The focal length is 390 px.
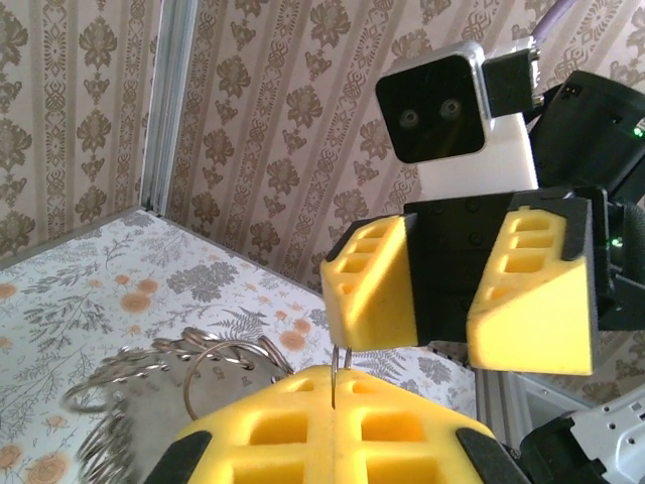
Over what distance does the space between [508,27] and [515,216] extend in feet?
1.769

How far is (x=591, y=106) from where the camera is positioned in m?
0.199

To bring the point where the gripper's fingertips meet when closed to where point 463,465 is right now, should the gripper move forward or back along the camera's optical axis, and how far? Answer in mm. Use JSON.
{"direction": "back", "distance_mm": 39}

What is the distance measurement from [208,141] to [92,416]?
1.696ft

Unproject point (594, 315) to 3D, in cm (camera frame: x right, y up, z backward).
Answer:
(7.6, -2.1, -11.0)

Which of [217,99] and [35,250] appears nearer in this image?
[35,250]

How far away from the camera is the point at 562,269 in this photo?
10.5 cm

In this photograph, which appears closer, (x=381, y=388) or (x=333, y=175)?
(x=381, y=388)

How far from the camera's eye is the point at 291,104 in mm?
684

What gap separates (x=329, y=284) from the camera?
0.142m

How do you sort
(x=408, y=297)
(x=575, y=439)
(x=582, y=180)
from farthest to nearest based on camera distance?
(x=575, y=439)
(x=582, y=180)
(x=408, y=297)

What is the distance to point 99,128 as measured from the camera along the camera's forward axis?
2.110ft

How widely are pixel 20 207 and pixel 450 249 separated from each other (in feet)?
2.102

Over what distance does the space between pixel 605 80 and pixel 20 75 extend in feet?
2.025

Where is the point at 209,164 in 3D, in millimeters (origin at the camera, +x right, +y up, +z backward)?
(-233, 155, -782)

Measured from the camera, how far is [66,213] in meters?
0.653

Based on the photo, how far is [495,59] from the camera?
0.150m

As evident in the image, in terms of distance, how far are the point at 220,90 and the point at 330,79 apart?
0.210 meters

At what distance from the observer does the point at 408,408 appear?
71mm

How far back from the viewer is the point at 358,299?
129 mm

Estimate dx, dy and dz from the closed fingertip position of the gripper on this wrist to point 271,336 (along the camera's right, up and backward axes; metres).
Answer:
(-0.086, -0.110, -0.511)

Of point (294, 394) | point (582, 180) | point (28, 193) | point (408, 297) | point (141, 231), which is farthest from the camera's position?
point (141, 231)

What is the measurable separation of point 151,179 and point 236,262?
10.50 inches

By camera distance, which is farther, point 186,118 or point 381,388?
point 186,118

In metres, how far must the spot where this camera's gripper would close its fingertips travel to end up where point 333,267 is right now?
0.061

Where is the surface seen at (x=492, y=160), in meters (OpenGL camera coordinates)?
(0.072, 0.035, -0.168)

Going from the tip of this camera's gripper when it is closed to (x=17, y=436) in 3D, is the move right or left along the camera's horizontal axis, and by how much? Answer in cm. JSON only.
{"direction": "left", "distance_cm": 30.3}
